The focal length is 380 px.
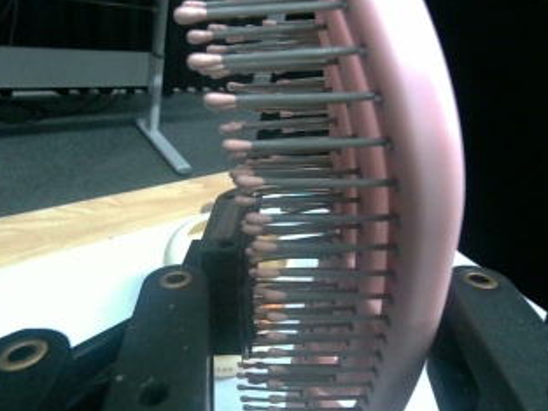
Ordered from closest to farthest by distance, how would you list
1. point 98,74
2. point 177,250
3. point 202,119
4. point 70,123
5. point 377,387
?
point 377,387 < point 177,250 < point 98,74 < point 70,123 < point 202,119

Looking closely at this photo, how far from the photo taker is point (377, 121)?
2.38 inches

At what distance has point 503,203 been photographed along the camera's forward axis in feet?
3.306

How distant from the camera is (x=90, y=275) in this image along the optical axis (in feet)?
1.149

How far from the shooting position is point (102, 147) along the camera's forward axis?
5.478 feet

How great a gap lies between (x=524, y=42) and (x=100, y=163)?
1494 mm

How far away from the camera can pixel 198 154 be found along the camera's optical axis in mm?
1823

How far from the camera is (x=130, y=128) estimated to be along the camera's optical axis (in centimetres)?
186.7

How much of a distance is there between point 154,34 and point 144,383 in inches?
69.50

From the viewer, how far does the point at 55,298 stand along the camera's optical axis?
0.322m

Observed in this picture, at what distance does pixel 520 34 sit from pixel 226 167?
1.220 m

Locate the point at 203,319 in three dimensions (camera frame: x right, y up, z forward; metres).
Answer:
(-0.012, -0.019, 0.063)

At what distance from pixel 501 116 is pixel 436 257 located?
1093mm

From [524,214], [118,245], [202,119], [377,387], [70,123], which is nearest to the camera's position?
[377,387]

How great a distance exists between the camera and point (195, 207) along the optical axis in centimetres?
50.1

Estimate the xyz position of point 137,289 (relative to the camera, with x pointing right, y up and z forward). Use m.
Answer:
(-0.127, -0.078, 0.350)

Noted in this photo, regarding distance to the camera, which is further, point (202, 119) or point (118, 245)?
point (202, 119)

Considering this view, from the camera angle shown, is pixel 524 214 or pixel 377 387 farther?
pixel 524 214

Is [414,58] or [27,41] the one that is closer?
[414,58]

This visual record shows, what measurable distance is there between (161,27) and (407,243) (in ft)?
5.712

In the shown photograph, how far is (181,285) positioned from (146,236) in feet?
1.182

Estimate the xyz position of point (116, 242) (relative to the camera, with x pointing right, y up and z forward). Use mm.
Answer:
(-164, -38, 393)

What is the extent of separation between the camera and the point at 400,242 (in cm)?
6.2
